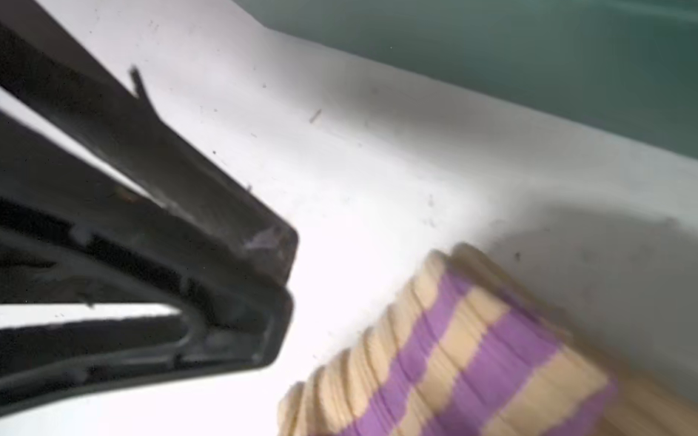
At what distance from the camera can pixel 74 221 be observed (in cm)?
5.8

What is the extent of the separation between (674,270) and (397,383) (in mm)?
83

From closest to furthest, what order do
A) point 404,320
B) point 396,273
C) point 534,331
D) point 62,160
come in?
point 62,160 → point 534,331 → point 404,320 → point 396,273

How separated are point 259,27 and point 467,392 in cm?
20.8

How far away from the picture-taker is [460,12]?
12.2 cm

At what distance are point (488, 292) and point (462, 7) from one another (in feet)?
0.196

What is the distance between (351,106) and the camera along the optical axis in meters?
0.215

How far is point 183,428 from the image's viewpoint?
0.726 ft

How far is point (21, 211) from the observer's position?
0.058m

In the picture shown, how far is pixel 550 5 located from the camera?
0.320 ft

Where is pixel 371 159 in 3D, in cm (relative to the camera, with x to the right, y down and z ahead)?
(0.8, -2.1, 20.4)

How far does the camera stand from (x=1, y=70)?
76 mm

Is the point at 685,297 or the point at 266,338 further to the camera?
the point at 685,297

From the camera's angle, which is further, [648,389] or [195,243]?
[648,389]

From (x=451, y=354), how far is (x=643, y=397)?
0.060m

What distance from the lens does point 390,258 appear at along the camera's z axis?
0.189 m

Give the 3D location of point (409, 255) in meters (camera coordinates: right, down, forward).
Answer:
(0.021, 0.013, 0.185)

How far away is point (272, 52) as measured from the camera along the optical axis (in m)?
0.249

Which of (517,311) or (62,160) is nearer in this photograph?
(62,160)

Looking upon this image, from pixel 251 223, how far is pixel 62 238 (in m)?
0.033

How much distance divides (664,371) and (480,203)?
0.069 meters

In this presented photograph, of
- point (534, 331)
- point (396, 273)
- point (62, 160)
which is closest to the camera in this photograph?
point (62, 160)

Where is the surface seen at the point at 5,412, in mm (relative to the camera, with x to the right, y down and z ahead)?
(-54, 29, 71)
